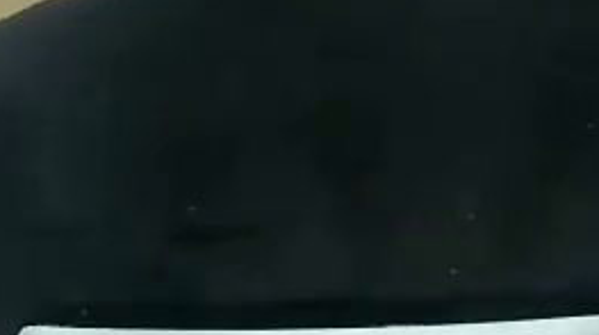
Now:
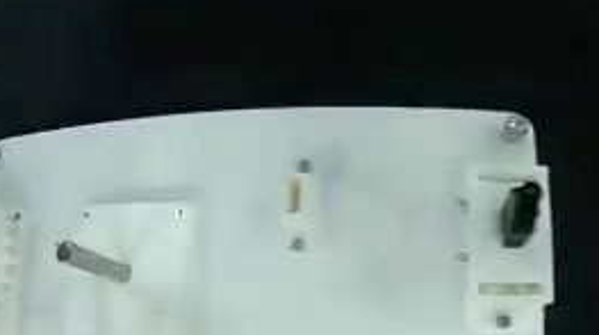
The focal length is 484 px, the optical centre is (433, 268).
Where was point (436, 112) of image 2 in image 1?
[536, 325]
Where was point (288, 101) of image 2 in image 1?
[370, 312]
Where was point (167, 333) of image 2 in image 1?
out of view
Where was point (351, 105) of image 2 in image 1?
[443, 316]
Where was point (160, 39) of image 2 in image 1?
[196, 215]
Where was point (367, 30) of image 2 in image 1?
[447, 211]
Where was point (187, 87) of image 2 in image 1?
[246, 288]
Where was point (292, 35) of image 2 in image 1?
[359, 219]
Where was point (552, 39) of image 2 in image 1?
out of view
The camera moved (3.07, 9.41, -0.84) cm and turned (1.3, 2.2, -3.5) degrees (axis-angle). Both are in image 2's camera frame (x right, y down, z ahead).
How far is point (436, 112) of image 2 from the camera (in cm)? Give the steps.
In image 1: (536, 325)
Lens distortion: too large to triangulate
Depth by eye ≈ 19.5 cm
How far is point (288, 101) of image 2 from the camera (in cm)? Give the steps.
In image 1: (370, 312)
Lens distortion: too large to triangulate
Depth by eye ≈ 19.8 cm
